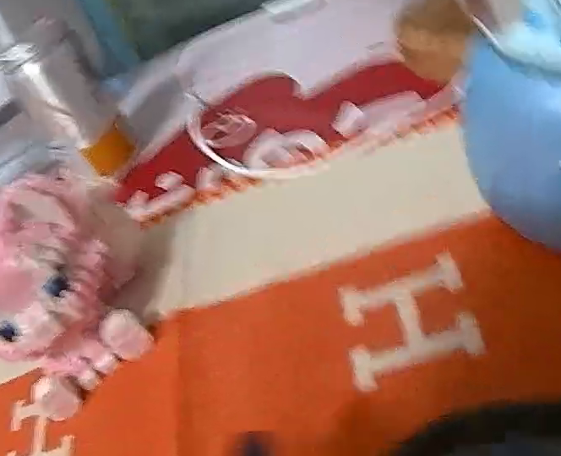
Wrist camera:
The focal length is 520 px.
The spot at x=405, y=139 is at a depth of 0.25 m.
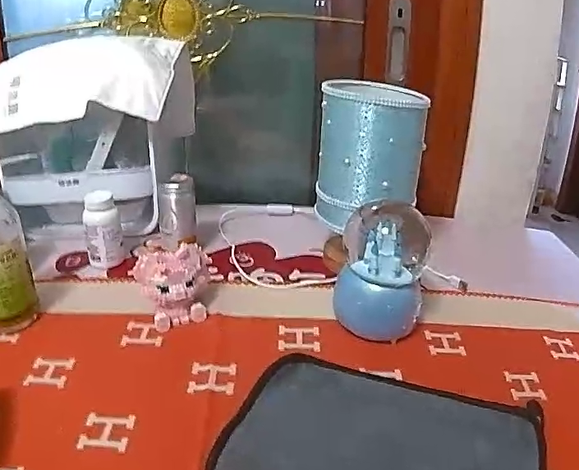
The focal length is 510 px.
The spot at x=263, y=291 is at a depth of 0.63 m.
